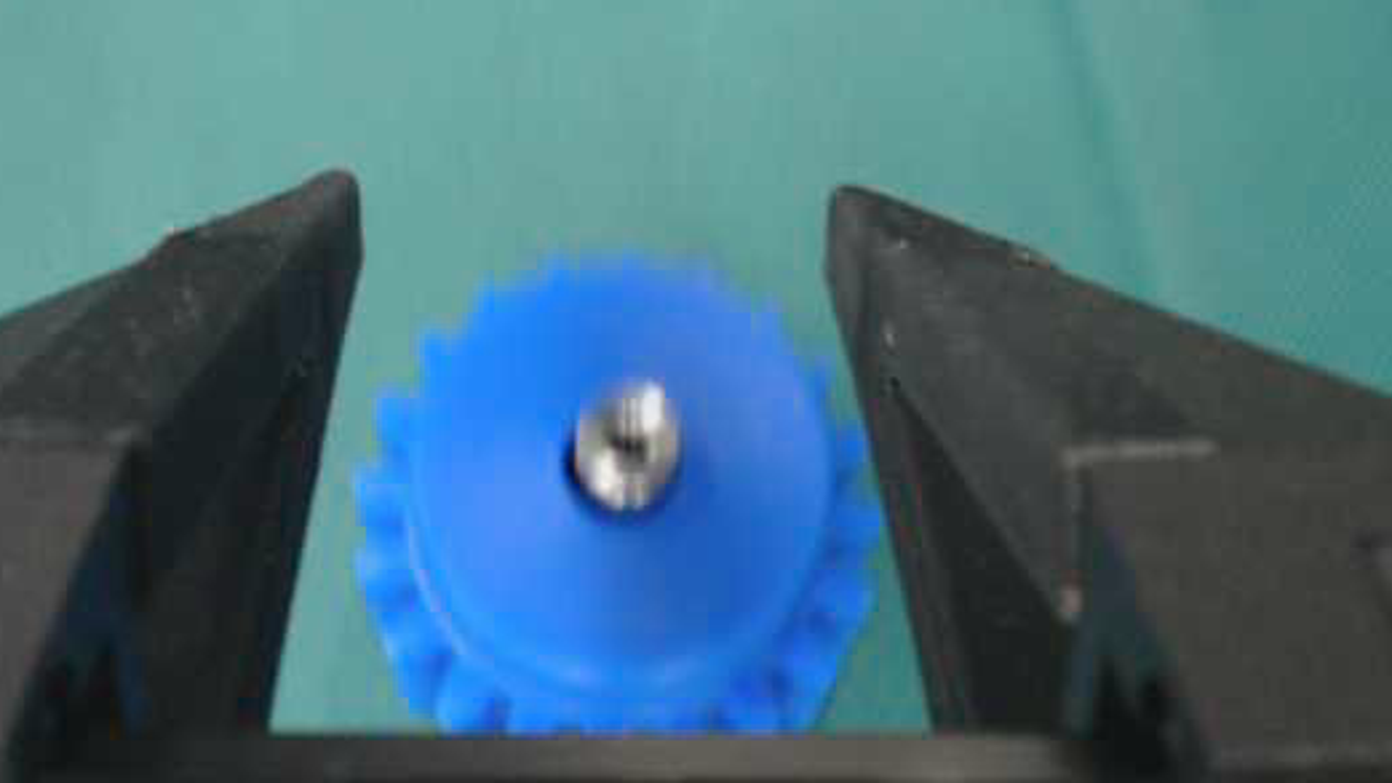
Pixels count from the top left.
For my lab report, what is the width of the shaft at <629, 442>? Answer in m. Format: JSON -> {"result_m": 0.01}
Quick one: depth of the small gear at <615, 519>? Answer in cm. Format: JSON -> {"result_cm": 19}
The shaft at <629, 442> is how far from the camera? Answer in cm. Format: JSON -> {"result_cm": 20}
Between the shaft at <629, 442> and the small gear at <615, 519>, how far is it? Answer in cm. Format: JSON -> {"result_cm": 1}
